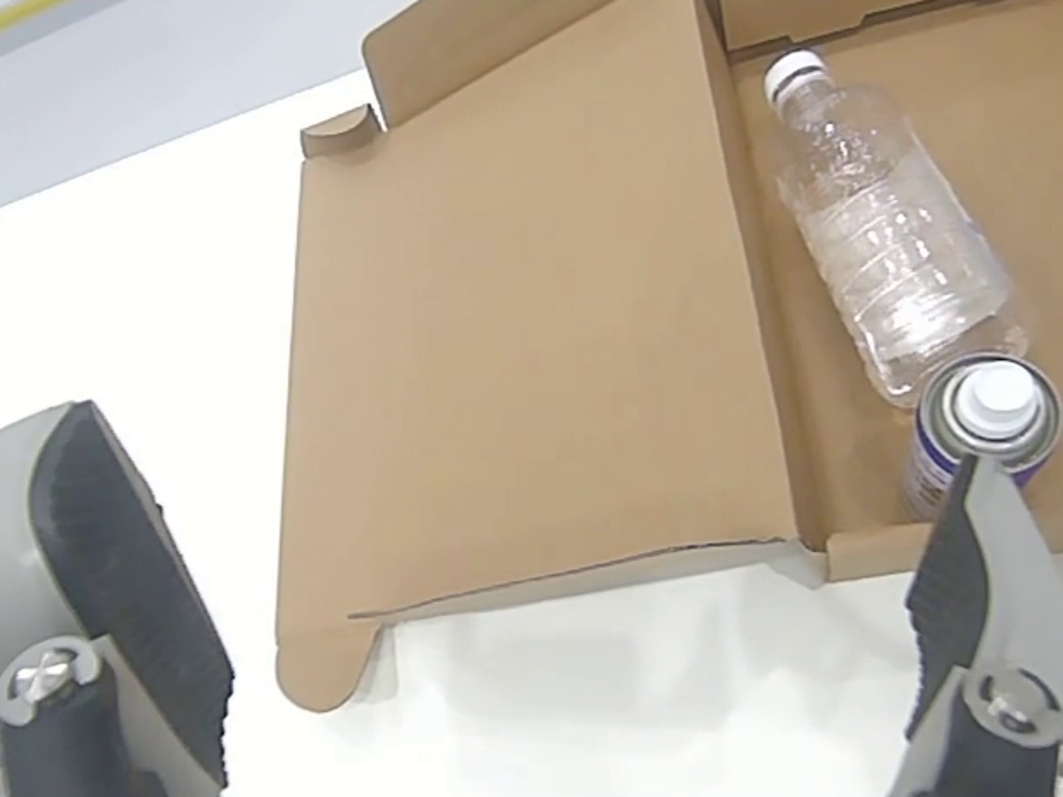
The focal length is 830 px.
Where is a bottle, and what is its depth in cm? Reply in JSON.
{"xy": [912, 273], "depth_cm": 33.7}
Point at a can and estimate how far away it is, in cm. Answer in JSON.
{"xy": [989, 406], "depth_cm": 25.9}
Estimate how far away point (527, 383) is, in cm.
39.4
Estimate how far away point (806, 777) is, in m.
0.335
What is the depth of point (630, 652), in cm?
37.3
